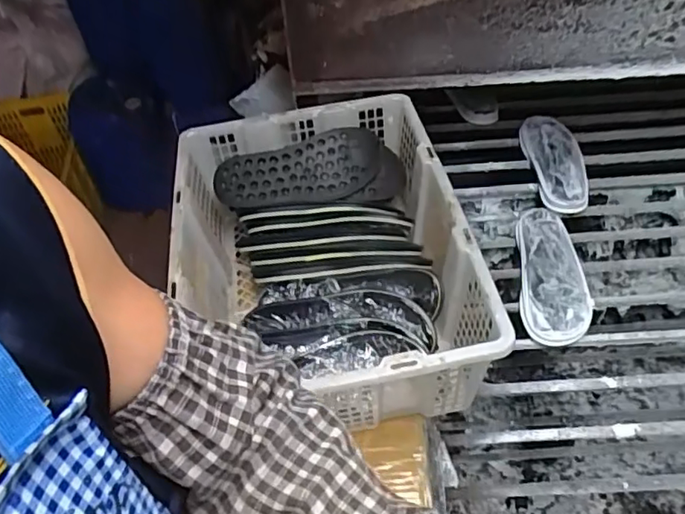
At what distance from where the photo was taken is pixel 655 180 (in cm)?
105.3

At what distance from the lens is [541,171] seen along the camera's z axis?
1.031m

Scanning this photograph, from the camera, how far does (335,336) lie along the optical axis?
0.721 metres

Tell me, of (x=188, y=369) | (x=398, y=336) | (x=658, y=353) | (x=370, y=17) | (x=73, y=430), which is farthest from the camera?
(x=658, y=353)

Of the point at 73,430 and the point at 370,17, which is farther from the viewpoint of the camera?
the point at 370,17

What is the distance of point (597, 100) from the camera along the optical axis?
3.962ft

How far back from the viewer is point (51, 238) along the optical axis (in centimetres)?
25.5

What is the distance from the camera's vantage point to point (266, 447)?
38.6cm

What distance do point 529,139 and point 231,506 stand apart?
93.1cm

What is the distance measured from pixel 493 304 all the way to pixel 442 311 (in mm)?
132

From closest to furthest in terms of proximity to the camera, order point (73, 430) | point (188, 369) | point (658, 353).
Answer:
point (73, 430), point (188, 369), point (658, 353)

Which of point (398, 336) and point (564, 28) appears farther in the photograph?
point (564, 28)

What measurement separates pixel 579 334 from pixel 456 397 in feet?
0.746

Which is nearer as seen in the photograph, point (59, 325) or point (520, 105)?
point (59, 325)

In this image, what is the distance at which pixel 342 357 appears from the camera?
27.33 inches

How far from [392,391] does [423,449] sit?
8.0 centimetres

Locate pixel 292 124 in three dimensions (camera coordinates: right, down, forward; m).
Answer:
(-0.075, -0.201, 0.886)

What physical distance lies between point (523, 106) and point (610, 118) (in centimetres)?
17.2

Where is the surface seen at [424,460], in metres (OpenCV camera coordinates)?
(0.093, 0.232, 0.661)

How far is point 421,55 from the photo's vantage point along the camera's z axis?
87.8cm

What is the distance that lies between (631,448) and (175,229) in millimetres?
900

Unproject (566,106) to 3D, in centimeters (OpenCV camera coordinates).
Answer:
(47.0, -31.5, 121.6)

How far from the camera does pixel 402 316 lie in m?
0.729
